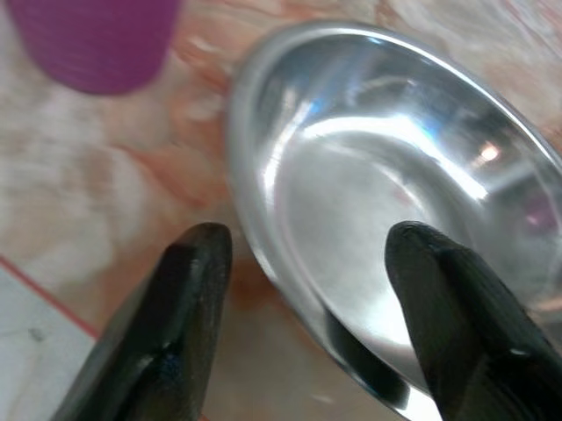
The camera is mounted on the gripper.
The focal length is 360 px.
Find the depth of the surface at (298,197). In centimetres, please. Tell me briefly.
Answer:
The surface at (298,197) lies at roughly 15.7 cm from the camera.
how far away is the surface at (416,403) from the surface at (449,196)
In centimetres, please. Tell me briefly.
Answer:
The surface at (416,403) lies at a distance from the surface at (449,196) of about 13.2 cm.
Note to self: check how much farther the surface at (382,124) is from the camera than the surface at (107,249). In centimetres, please. Tell me briefly.
Answer:
The front-to-back separation from the surface at (107,249) back to the surface at (382,124) is 7.1 cm.
